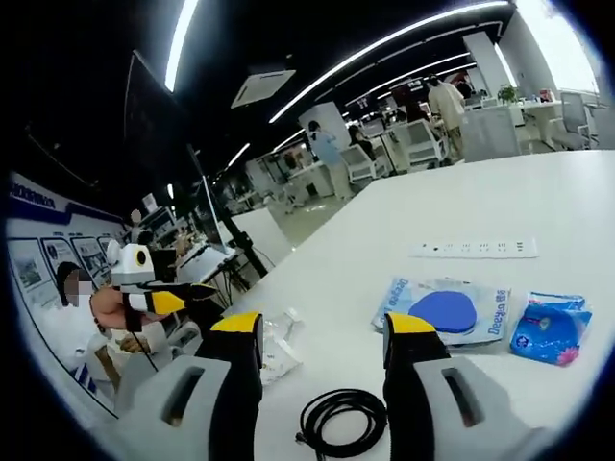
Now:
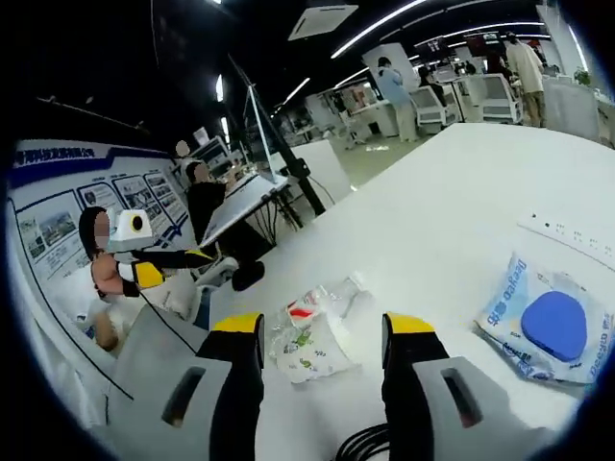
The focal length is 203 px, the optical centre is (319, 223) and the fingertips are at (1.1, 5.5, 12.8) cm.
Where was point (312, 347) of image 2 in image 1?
[266, 353]
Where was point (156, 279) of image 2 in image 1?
[173, 306]
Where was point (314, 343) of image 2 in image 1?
[266, 352]
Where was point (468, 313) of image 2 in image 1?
[368, 319]
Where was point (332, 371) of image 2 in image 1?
[284, 369]
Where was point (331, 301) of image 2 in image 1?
[274, 328]
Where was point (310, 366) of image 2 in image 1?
[266, 367]
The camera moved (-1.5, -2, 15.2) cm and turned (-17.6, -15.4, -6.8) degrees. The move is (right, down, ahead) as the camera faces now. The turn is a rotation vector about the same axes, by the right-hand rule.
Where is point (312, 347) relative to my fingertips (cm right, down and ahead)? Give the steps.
Match in image 1: (266, 353)
Lens distortion: too large to triangulate
Depth ≈ 18.5 cm
Right of the camera ≈ -0.7 cm
Down from the camera ≈ 13.1 cm
Offset = (right, down, depth) - fingertips = (-0.7, 13.1, 18.5) - (1.1, 5.5, 12.8) = (-1.8, 7.6, 5.7) cm
If I closed now, would that point be between the fingertips? no
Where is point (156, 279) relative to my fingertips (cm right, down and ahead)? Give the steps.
Match in image 1: (173, 306)
Lens distortion: too large to triangulate
Depth ≈ 16.2 cm
Right of the camera ≈ -17.8 cm
Down from the camera ≈ 6.2 cm
Offset = (right, down, depth) - fingertips = (-17.8, 6.2, 16.2) - (1.1, 5.5, 12.8) = (-18.9, 0.7, 3.4) cm
If I closed now, would that point be between the fingertips? no
